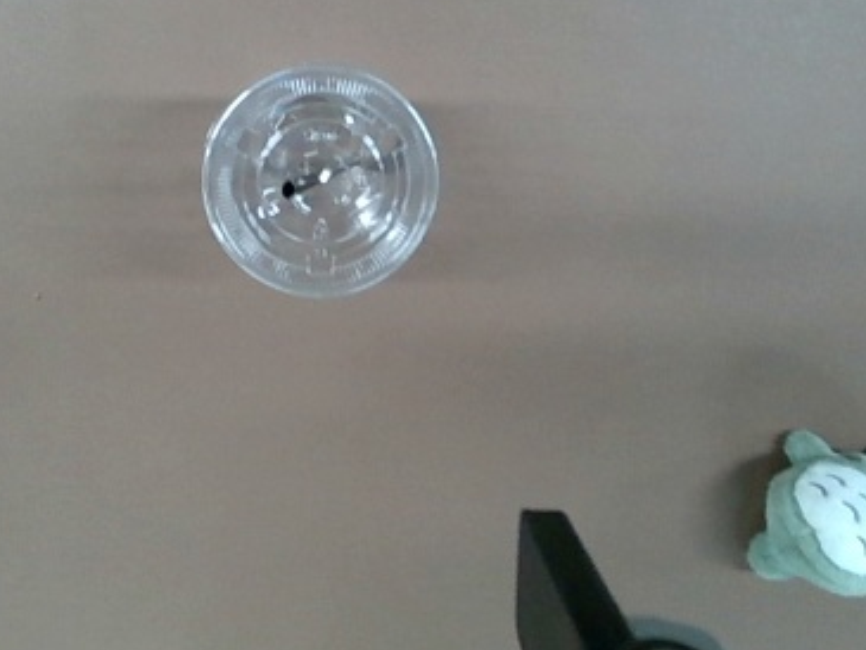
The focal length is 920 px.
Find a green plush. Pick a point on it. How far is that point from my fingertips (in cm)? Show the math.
Where the fingertips would meet: at (258, 532), depth ≈ 16.4 cm
Green plush: at (852, 527), depth ≈ 51.0 cm
Ahead = object depth - fingertip depth = 51.0 - 16.4 = 34.6 cm
Right of the fingertips ≈ 31.0 cm
Down from the fingertips ≈ 12.5 cm
Total distance = √(ahead² + right² + down²) = √(34.6² + 31.0² + 12.5²) = 48.1 cm
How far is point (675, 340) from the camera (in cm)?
55.0
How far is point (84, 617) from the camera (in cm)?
56.8
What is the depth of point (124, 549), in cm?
56.1
